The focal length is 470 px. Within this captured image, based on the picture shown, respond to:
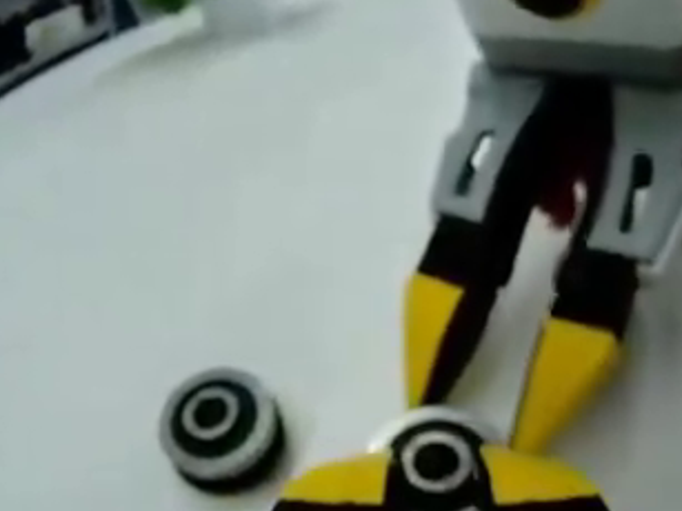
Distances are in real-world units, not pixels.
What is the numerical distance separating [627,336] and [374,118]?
0.826ft

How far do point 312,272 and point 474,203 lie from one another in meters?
0.095

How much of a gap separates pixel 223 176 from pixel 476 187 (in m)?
0.207

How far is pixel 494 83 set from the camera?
0.520 feet

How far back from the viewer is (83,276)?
0.824ft

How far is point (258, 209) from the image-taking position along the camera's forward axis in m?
0.274

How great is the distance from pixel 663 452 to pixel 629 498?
2.2cm

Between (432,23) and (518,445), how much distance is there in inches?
24.39

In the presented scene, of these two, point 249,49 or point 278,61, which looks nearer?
point 278,61

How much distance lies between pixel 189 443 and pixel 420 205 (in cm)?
17.1

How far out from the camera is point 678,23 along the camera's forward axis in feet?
0.305

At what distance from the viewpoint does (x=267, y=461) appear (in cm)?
14.6

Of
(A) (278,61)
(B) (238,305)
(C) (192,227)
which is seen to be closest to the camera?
(B) (238,305)

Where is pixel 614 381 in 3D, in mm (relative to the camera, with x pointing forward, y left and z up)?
(148, -98, -47)

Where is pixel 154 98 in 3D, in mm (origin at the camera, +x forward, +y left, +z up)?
(499, 222, 175)

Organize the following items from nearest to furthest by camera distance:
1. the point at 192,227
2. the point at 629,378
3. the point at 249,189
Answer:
the point at 629,378 < the point at 192,227 < the point at 249,189

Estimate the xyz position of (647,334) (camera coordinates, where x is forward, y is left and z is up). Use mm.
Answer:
(159, -121, -33)

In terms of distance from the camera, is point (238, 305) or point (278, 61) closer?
point (238, 305)

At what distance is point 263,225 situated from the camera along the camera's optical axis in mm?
261

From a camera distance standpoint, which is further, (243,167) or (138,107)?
(138,107)

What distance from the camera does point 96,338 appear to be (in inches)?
8.25

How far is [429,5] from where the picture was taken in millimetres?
722

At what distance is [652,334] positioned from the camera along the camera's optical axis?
0.522ft
